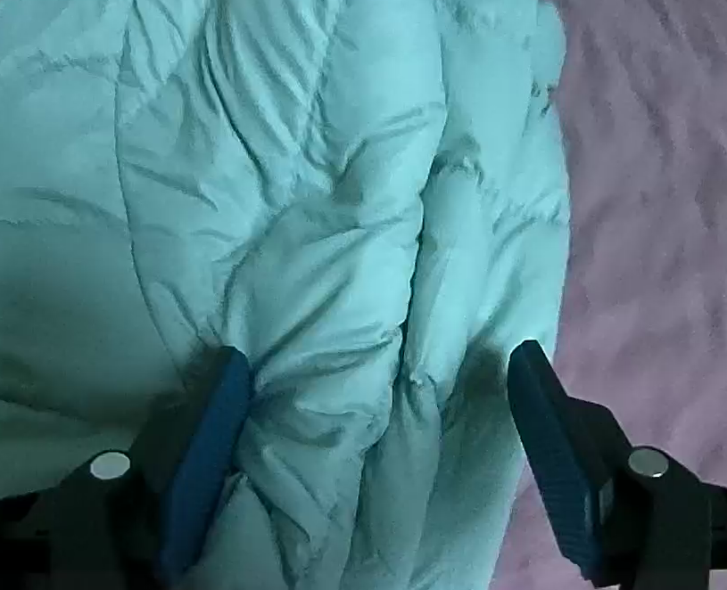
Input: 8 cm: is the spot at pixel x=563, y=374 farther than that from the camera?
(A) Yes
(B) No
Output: A
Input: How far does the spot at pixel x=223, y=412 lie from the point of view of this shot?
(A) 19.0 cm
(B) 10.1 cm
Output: B
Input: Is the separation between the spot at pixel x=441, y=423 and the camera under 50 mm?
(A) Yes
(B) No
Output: B
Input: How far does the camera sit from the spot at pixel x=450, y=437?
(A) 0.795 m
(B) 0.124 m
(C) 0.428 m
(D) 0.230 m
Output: B
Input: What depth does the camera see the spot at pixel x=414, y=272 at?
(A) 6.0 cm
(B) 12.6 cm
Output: B
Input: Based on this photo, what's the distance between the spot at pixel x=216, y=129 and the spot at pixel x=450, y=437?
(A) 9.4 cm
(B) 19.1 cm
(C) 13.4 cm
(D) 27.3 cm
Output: A
